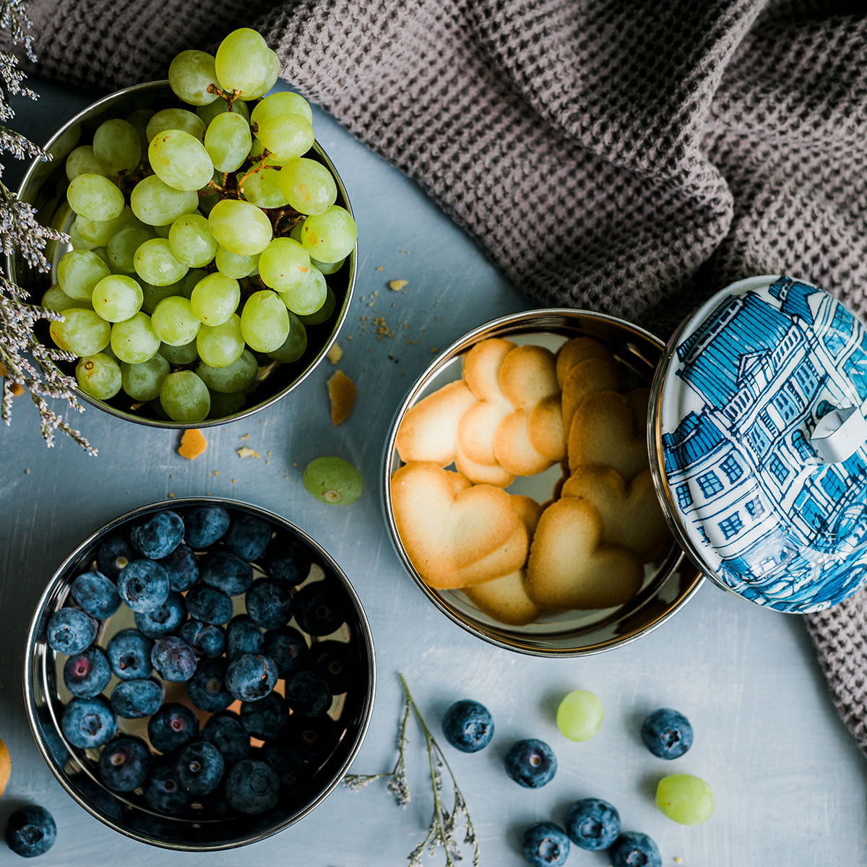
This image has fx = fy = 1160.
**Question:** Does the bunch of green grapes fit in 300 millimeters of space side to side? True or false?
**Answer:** true

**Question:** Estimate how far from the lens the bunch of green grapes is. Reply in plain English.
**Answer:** Roughly 323 millimeters from the viewpoint.

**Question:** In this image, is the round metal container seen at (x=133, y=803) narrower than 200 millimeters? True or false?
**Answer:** true

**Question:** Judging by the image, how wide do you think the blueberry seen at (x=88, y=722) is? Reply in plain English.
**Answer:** Somewhere near 17 millimeters.

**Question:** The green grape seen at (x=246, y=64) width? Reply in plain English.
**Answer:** That'd be about 17 millimeters.

